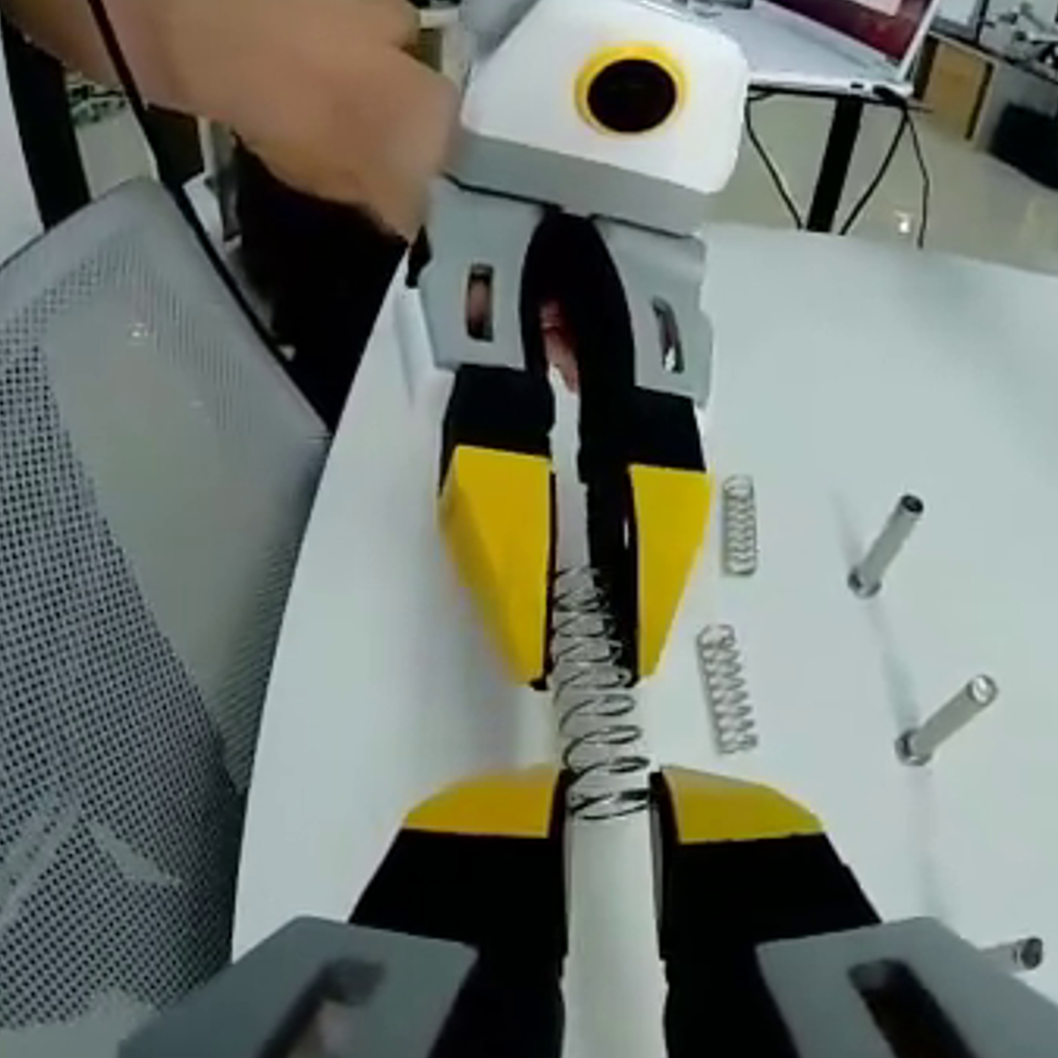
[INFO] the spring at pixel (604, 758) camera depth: 5 inches.
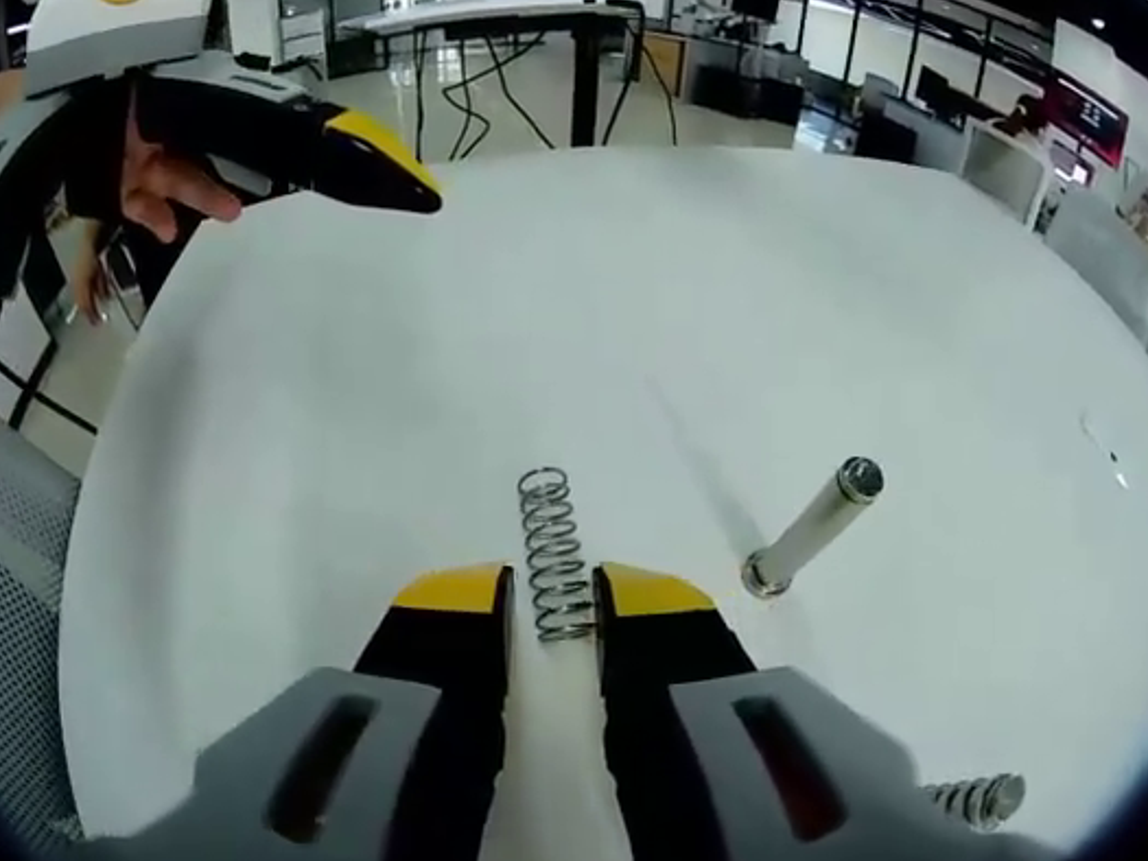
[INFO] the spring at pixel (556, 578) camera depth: 5 inches.
